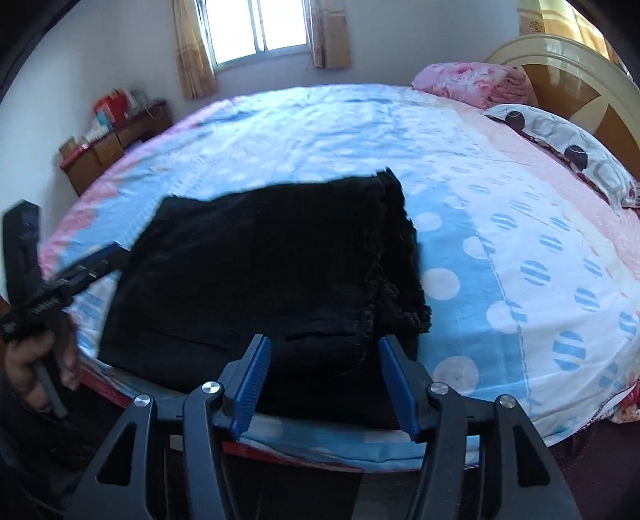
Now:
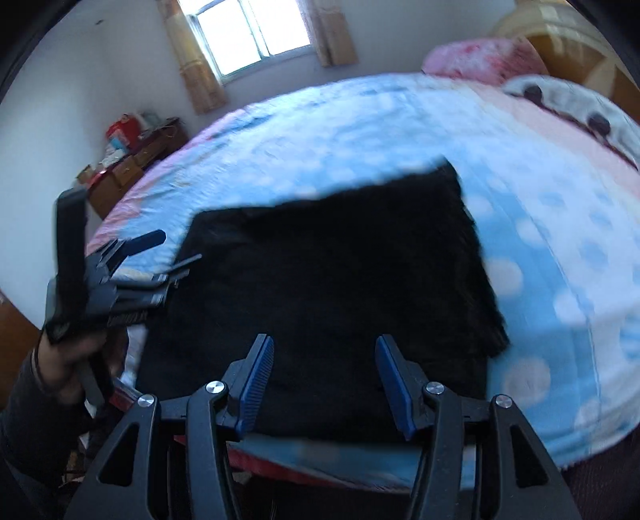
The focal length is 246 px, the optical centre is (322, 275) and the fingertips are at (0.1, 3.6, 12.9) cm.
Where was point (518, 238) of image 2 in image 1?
[462, 252]
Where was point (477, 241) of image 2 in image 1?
[414, 246]
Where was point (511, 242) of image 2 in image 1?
[454, 254]
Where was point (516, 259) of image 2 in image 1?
[456, 270]
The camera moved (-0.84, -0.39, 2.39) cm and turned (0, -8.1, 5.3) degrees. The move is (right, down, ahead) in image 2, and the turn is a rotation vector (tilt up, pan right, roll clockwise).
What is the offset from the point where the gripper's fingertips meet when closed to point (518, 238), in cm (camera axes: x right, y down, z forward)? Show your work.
Same point in image 1: (462, 252)
Lens distortion: too large to triangulate
Depth by eye: about 14.1 cm
Right of the camera: about 14.8 cm
Down from the camera: about -2.8 cm
Offset = (right, down, depth) - fingertips = (14.8, -2.8, 14.1) - (0.1, 3.6, 12.9) = (14.7, -6.4, 1.2) cm
Between the fingers? no
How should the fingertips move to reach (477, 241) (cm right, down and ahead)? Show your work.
Same point in image 1: (414, 246)
Lens distortion: too large to triangulate
Depth by eye: about 15.4 cm
Right of the camera: about 11.3 cm
Down from the camera: about -2.5 cm
Offset = (right, down, depth) - fingertips = (11.3, -2.5, 15.4) - (0.1, 3.6, 12.9) = (11.2, -6.1, 2.5) cm
Between the fingers? no
